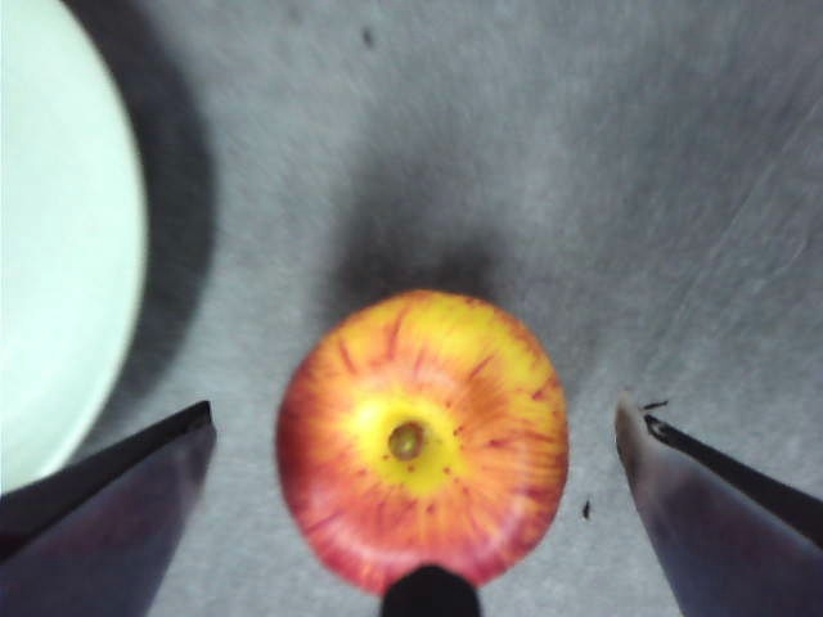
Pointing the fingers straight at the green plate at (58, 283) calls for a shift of 0.112 m left and 0.014 m up.
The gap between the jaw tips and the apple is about 0.010 m.
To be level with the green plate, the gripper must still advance 0.056 m.
